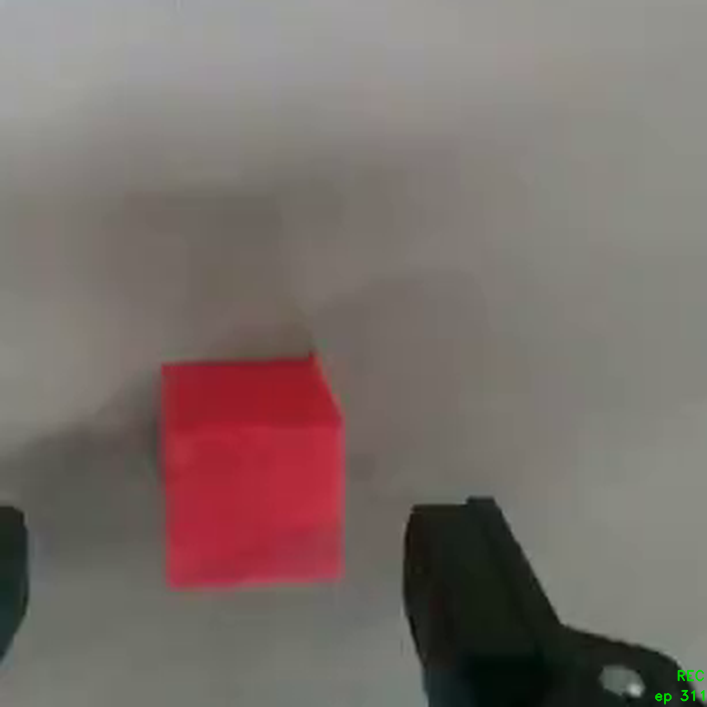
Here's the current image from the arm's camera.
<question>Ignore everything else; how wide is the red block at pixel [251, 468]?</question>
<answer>around 34 millimetres</answer>
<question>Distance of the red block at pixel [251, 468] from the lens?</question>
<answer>around 167 millimetres</answer>
